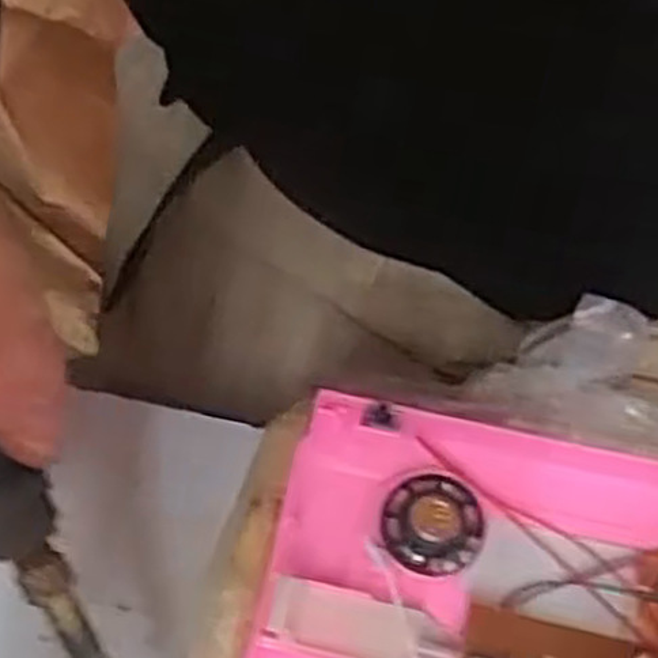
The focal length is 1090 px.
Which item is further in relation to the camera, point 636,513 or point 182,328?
point 182,328

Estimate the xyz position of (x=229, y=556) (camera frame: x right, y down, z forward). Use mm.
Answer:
(-27, 63, 296)

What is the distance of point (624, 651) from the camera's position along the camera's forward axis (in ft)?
0.928

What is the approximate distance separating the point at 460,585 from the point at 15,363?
0.445 feet

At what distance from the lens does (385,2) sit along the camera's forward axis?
0.451 meters

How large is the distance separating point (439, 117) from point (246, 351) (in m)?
0.120

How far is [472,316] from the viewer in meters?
0.446

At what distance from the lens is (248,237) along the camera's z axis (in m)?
0.450

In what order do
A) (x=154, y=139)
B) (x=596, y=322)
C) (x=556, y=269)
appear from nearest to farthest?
(x=596, y=322), (x=556, y=269), (x=154, y=139)

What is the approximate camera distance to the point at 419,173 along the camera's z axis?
1.500 ft

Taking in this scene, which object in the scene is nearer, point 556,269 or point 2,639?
point 2,639

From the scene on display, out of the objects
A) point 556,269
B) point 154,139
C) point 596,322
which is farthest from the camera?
point 154,139

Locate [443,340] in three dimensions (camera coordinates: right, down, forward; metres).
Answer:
(0.045, 0.005, 0.448)

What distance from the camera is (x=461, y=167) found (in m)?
0.453

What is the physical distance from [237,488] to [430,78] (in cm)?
20.0

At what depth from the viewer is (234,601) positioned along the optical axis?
28.4 centimetres

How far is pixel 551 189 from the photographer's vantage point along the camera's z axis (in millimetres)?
442

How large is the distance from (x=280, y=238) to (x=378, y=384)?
7.0cm

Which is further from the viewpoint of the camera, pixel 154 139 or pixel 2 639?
pixel 154 139

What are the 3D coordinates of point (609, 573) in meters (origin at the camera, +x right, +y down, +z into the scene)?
(0.076, 0.066, 0.301)

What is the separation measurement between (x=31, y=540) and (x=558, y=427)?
15.3cm

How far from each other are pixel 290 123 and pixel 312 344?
0.092 m

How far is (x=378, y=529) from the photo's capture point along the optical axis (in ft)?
0.985
